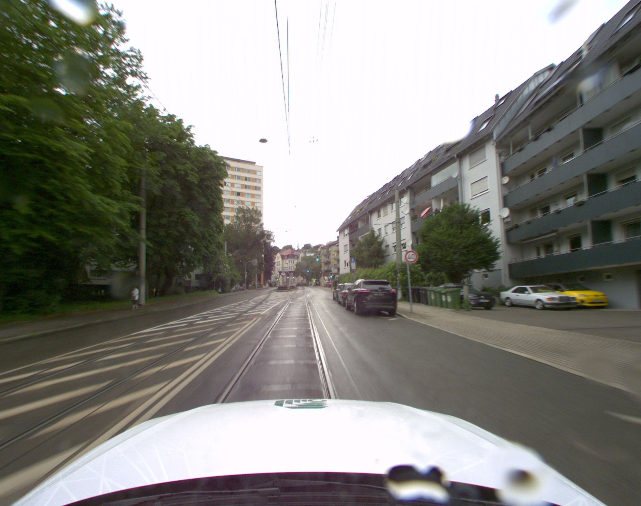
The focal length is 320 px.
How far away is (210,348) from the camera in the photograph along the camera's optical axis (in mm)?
7273

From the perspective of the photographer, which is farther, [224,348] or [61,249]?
[61,249]

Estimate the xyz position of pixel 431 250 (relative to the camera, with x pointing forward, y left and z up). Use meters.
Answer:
(24.55, -8.09, 0.09)

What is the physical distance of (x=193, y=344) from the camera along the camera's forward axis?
7916mm

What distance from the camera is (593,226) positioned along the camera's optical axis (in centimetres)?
1971

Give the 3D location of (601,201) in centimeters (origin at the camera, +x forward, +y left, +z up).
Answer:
(1902, -1525, 267)

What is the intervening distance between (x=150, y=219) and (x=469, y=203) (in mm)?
24234

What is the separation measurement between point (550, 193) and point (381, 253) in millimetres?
20487

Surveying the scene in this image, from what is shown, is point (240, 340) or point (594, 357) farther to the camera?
point (240, 340)

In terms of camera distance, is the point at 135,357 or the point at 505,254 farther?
the point at 505,254

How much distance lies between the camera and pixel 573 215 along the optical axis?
20816 millimetres

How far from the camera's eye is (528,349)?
724 centimetres

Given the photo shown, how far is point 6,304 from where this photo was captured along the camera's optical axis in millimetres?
12992

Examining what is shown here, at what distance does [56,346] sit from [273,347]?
6.19 metres

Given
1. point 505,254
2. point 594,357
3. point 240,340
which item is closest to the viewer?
point 594,357

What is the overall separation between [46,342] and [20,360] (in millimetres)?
2593

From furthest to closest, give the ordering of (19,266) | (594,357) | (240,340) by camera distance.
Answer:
(19,266) → (240,340) → (594,357)

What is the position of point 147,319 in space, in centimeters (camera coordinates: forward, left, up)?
(1476, 850, -319)

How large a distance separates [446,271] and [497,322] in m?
16.9

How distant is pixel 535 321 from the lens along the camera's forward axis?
37.6 ft

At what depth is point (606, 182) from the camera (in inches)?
793

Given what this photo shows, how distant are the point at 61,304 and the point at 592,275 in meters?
32.3

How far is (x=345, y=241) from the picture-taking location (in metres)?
58.3
